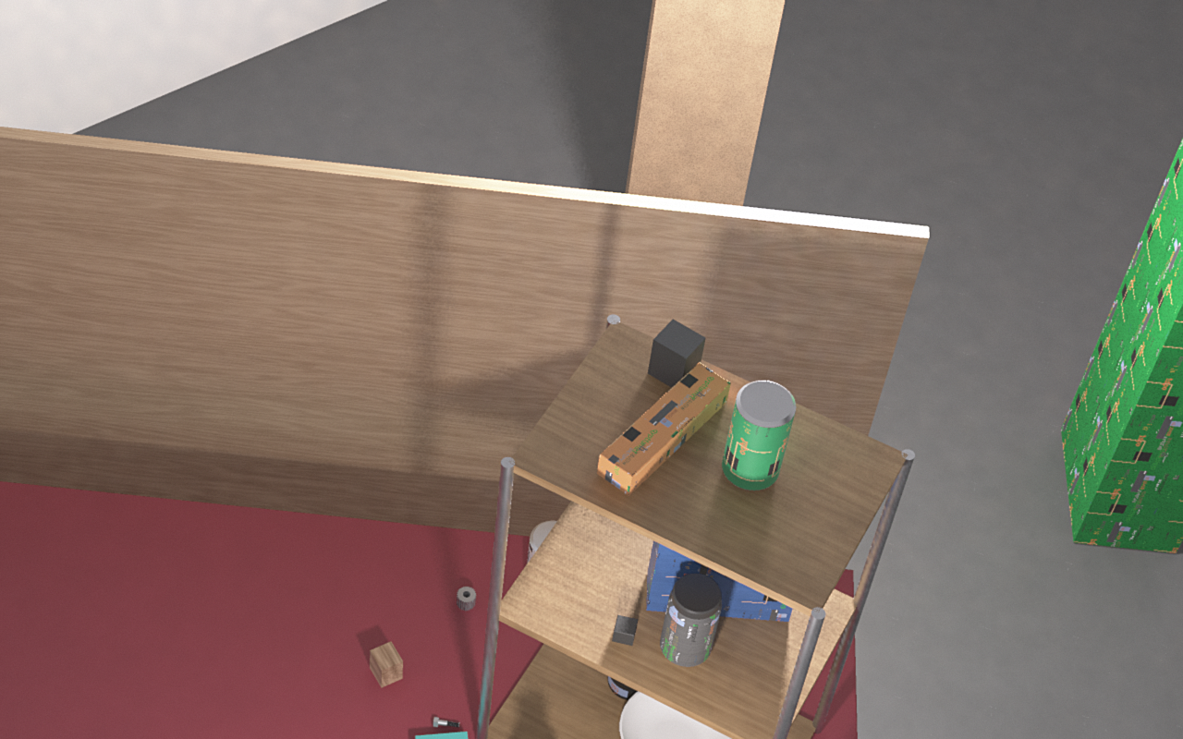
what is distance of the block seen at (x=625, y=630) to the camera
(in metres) The photo places the block seen at (x=625, y=630) at a depth of 2.51 m.
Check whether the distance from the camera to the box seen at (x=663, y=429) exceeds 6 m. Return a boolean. False
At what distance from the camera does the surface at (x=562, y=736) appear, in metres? The camera is separated from the surface at (x=562, y=736) by 2.78 m.
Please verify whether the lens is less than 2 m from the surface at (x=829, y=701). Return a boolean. False
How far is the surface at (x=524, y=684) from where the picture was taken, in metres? The camera depth at the surface at (x=524, y=684) is 2.83 m.
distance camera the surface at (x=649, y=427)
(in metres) From the viewpoint of this photo, the surface at (x=649, y=427) is 2.32 m away.
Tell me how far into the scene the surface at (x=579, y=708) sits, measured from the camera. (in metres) Along the camera's viewing axis, the surface at (x=579, y=708) is 2.81 m out.
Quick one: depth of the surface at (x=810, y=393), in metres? The distance from the camera to the surface at (x=810, y=393) is 3.01 m.
